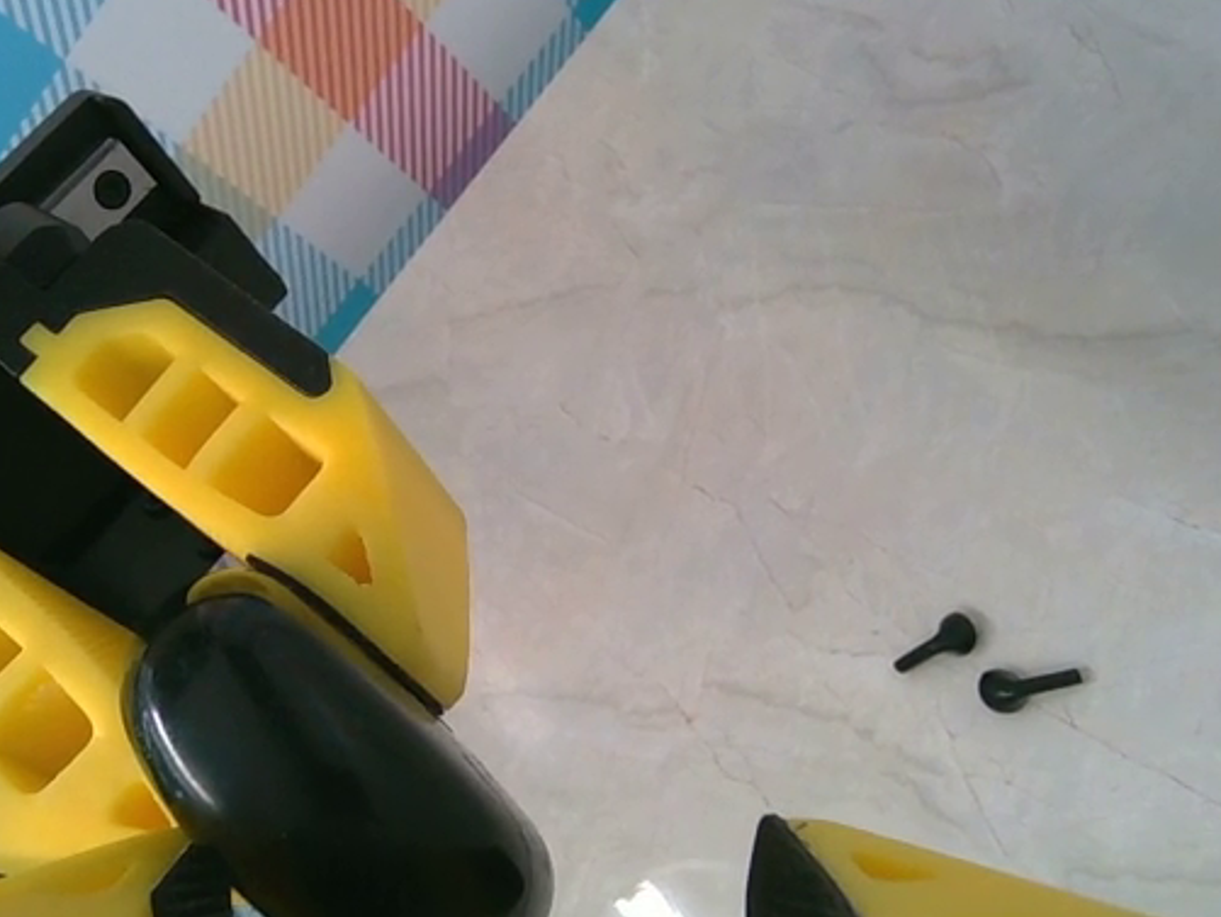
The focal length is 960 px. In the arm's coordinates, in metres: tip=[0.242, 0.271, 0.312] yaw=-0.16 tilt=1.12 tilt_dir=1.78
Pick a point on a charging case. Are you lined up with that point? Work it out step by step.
Charging case: at (339, 801)
Going straight down, the gripper lands at: (487, 872)
Offset right in the image ≈ 0.001 m
Offset up in the image ≈ 0.003 m
Image right, in the arm's axes = (cos(yaw), sin(yaw)) = (cos(-0.16), sin(-0.16)) = (0.987, -0.159)
Image up, in the arm's axes = (-sin(yaw), cos(yaw)) = (0.159, 0.987)
Move = offset right * image right + offset up * image up = 0.001 * (0.987, -0.159) + 0.003 * (0.159, 0.987) = (0.001, 0.003) m
Target = tip + move = (0.242, 0.271) + (0.001, 0.003) = (0.243, 0.274) m
Length of the move = sqrt(0.001^2 + 0.003^2) = 0.003 m
Lined up (within 0.02 m)? 0.003 < 0.02, so yes
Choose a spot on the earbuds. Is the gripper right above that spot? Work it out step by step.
Earbuds: at (937, 640)
Going straight down, the gripper lands at: (487, 872)
Offset right in the image ≈ -0.006 m, ignoring height (the point only appears right of the landing spot because of the viewpoint)
Offset up in the image ≈ 0.124 m
Image right, in the arm's axes = (cos(yaw), sin(yaw)) = (cos(-0.16), sin(-0.16)) = (0.987, -0.159)
Image up, in the arm's axes = (-sin(yaw), cos(yaw)) = (0.159, 0.987)
Move = offset right * image right + offset up * image up = -0.006 * (0.987, -0.159) + 0.124 * (0.159, 0.987) = (0.014, 0.123) m
Target = tip + move = (0.242, 0.271) + (0.014, 0.123) = (0.256, 0.394) m
Length of the move = sqrt(0.014^2 + 0.123^2) = 0.124 m
Lined up (within 0.02 m)? 0.124 >= 0.02, so no
